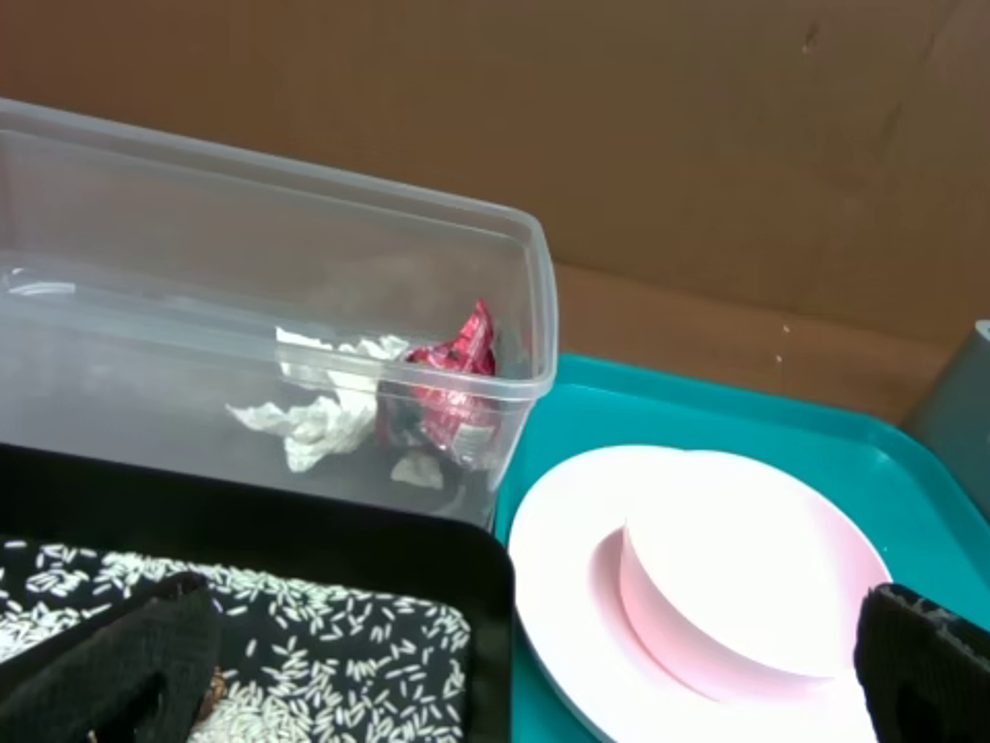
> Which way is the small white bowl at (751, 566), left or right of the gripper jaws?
For the small white bowl at (751, 566), it's right.
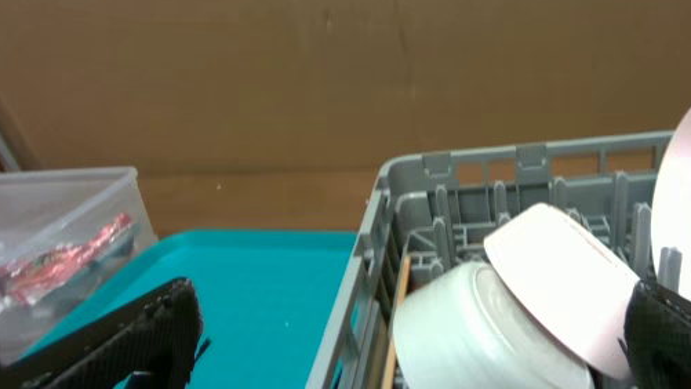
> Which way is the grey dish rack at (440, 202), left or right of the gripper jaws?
For the grey dish rack at (440, 202), it's right.
